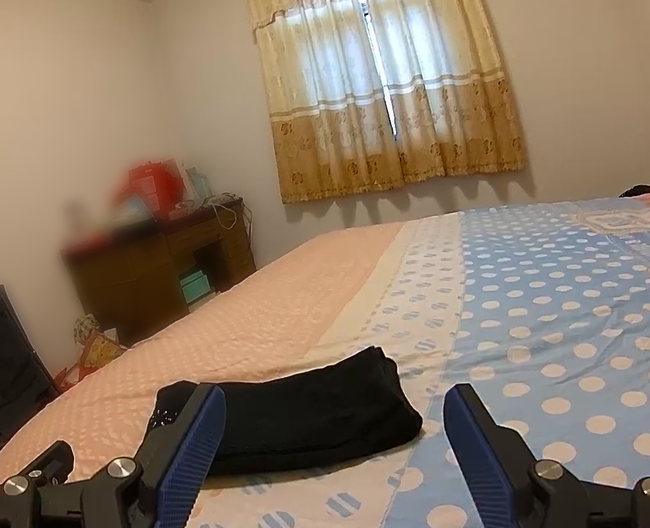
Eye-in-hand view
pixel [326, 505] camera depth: 0.28 metres.
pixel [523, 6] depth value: 1.72 metres.
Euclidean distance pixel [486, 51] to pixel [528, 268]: 1.74 metres.
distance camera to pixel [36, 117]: 1.71 metres.
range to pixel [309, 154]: 2.40 metres.
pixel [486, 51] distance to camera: 1.87 metres.
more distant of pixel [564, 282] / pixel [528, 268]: Pixel [528, 268].
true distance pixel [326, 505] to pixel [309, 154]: 2.29 metres.
